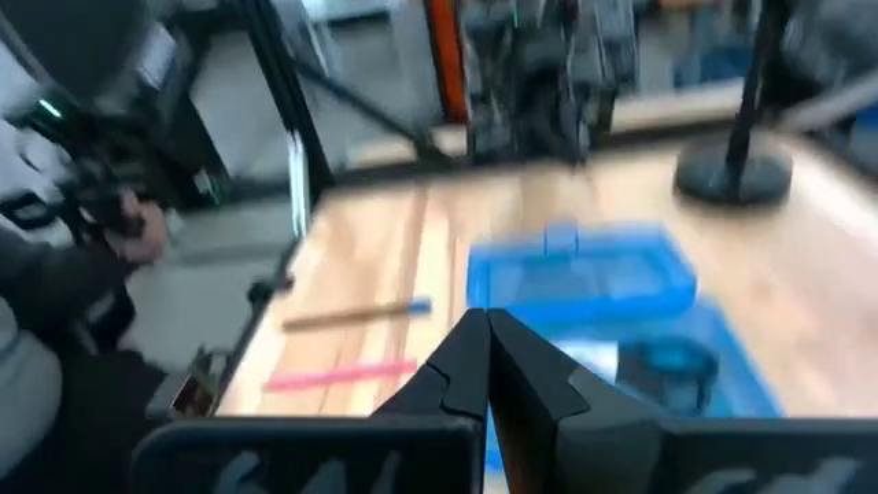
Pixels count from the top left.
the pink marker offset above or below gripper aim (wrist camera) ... down by 22 centimeters
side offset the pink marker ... left by 15 centimeters
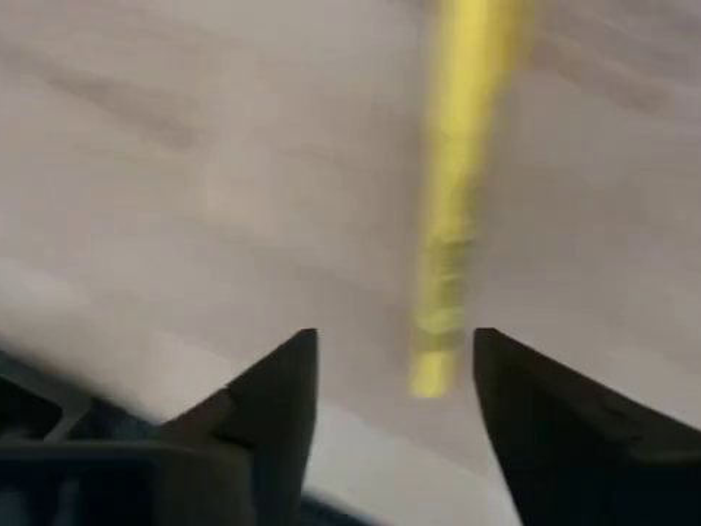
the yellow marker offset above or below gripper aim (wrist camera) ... up by 7 centimeters
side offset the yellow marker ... right by 2 centimeters
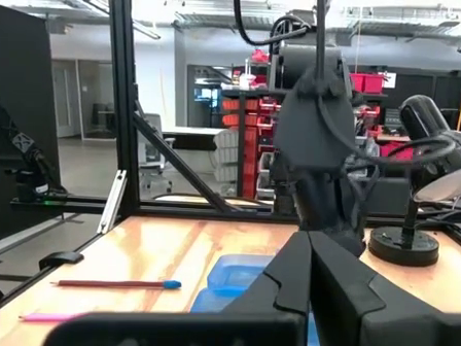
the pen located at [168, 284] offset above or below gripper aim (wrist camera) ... down by 24 centimeters
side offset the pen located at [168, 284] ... left by 16 centimeters
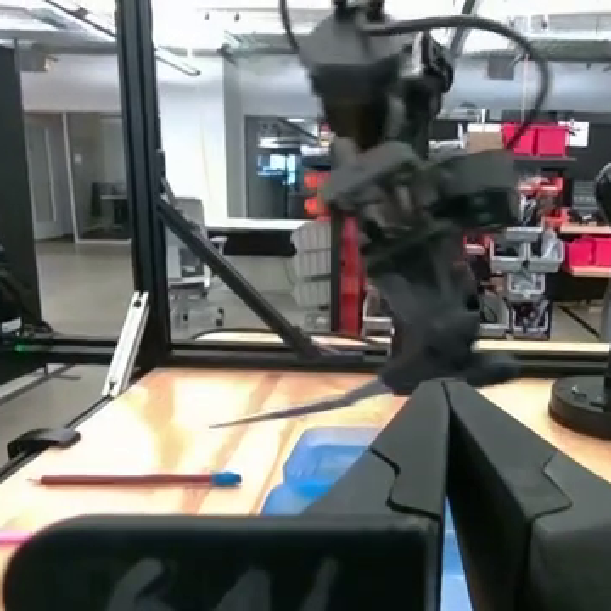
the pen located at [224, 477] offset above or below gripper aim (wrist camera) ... down by 25 centimeters
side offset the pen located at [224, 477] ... left by 15 centimeters
